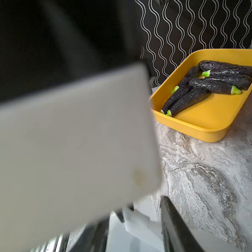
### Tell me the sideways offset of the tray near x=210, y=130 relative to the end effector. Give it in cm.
right 17.5

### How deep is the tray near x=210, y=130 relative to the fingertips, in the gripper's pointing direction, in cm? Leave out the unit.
23.8

